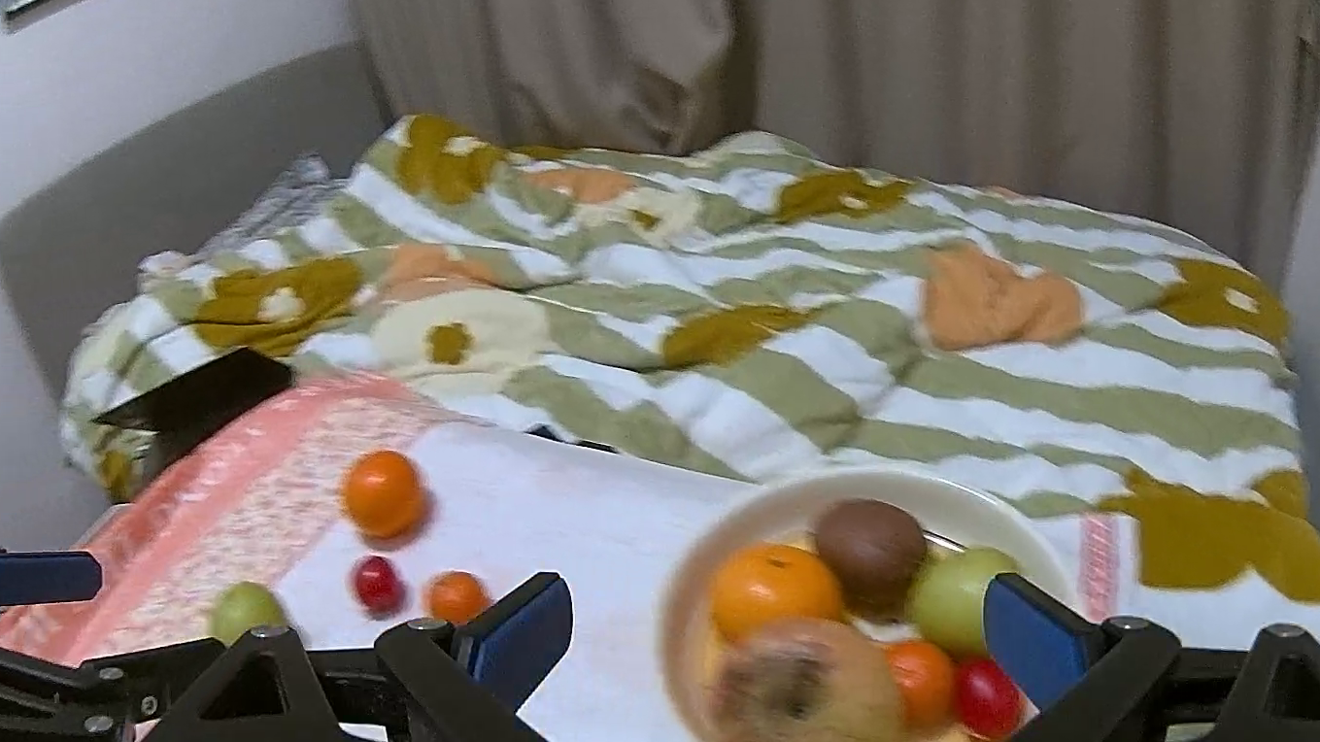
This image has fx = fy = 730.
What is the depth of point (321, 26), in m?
1.385
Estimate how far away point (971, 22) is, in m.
1.162
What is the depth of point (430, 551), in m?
0.397
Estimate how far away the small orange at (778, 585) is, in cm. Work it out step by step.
Actual size ≈ 5.5 cm
Opposite edges: (710, 600), (833, 574)
Size in pixels = √((833 - 710)² + (600 - 574)²) = 126 px
Distance from the camera = focal length × actual size / size in pixels = 730 × 5.5 / 126 = 31.9 cm
